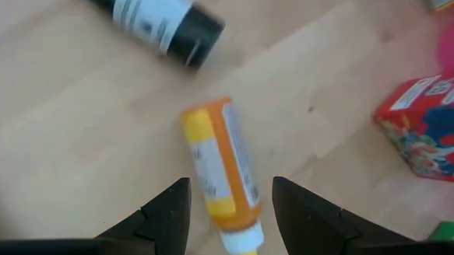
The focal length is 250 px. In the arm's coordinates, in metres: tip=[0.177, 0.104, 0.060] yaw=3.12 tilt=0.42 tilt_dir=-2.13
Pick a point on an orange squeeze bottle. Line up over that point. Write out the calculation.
Orange squeeze bottle: pixel (223, 174)
Spot straight below the gripper: (212, 176)
Error right in the image ≈ 0.005 m
Error up in the image ≈ 0.001 m
Image right, in the arm's axes = (cos(yaw), sin(yaw)) = (cos(3.12), sin(3.12)) = (-1.000, 0.022)
Image up, in the arm's axes = (-sin(yaw), cos(yaw)) = (-0.022, -1.000)
Move = error right · image right + error up · image up = 0.005 · (-1.000, 0.022) + 0.001 · (-0.022, -1.000) = (-0.005, -0.001) m
Goal = tip + move = (0.177, 0.104) + (-0.005, -0.001) = (0.172, 0.103) m
Length of the move = √((-0.005)² + (-0.001)²) = 0.005 m
Lined up before moving (within 0.02 m)? 0.005 < 0.02, so yes
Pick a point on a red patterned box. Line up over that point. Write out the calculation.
Red patterned box: pixel (421, 126)
Spot straight below the gripper: (212, 176)
Error right in the image ≈ 0.140 m
Error up in the image ≈ 0.029 m
Image right, in the arm's axes = (cos(yaw), sin(yaw)) = (cos(3.12), sin(3.12)) = (-1.000, 0.022)
Image up, in the arm's axes = (-sin(yaw), cos(yaw)) = (-0.022, -1.000)
Move = error right · image right + error up · image up = 0.140 · (-1.000, 0.022) + 0.029 · (-0.022, -1.000) = (-0.141, -0.026) m
Goal = tip + move = (0.177, 0.104) + (-0.141, -0.026) = (0.036, 0.078) m
Length of the move = √((-0.141)² + (-0.026)²) = 0.143 m
Lined up before moving (within 0.02 m)? 0.143 ≥ 0.02, so no
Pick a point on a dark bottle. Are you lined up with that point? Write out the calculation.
Dark bottle: pixel (160, 21)
Spot straight below the gripper: (212, 176)
Error right in the image ≈ -0.029 m
Error up in the image ≈ 0.083 m
Image right, in the arm's axes = (cos(yaw), sin(yaw)) = (cos(3.12), sin(3.12)) = (-1.000, 0.022)
Image up, in the arm's axes = (-sin(yaw), cos(yaw)) = (-0.022, -1.000)
Move = error right · image right + error up · image up = -0.029 · (-1.000, 0.022) + 0.083 · (-0.022, -1.000) = (0.027, -0.084) m
Goal = tip + move = (0.177, 0.104) + (0.027, -0.084) = (0.204, 0.020) m
Length of the move = √(0.027² + (-0.084)²) = 0.088 m
Lined up (within 0.02 m)? 0.088 ≥ 0.02, so no
